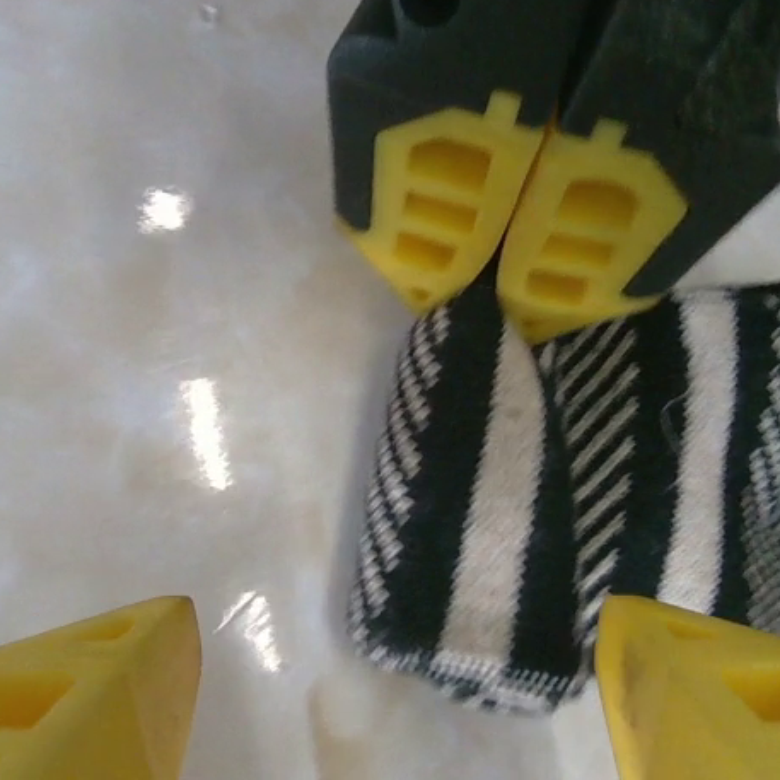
(1) Approach-axis distance from fingertips to the sock, please.
Solution: 4.6 centimeters
(2) Side offset from my fingertips to the sock?
Solution: right by 6.6 centimeters
